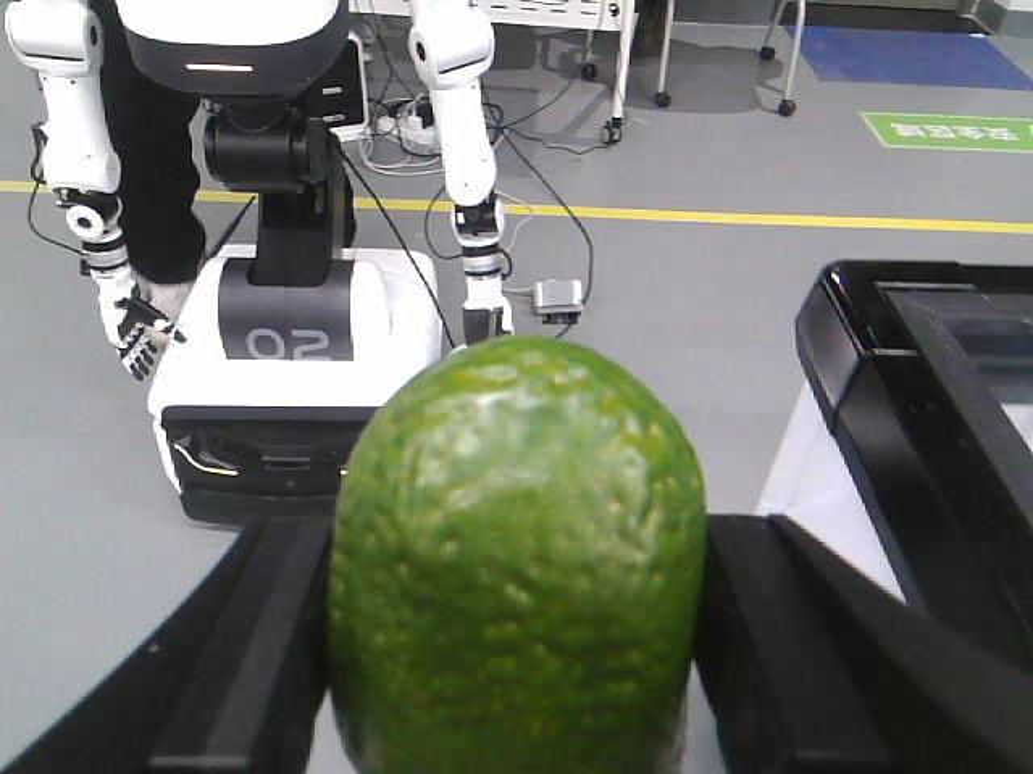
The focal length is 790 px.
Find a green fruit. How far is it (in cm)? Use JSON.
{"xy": [518, 566], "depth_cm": 9.3}
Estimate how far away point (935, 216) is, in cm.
240.1
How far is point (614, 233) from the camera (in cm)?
226.6
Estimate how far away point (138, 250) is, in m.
1.327
